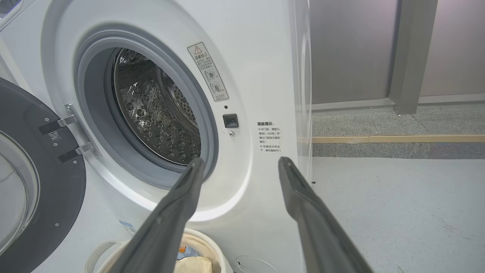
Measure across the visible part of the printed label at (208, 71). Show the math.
Actual span ≈ 8.3 cm
Edge pixels: (194, 44), (223, 99)
Span in pixels = sqrt((223 - 194)^2 + (99 - 44)^2) = 62 px
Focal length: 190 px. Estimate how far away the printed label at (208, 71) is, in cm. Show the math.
Distance = focal length * actual span / span in pixels = 190 * 8.3 / 62 = 25.4 cm
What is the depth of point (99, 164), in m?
0.494
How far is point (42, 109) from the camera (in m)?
0.372
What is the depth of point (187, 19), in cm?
23.5
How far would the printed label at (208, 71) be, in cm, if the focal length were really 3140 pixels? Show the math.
Distance = focal length * actual span / span in pixels = 3140 * 8.3 / 62 = 420.4 cm
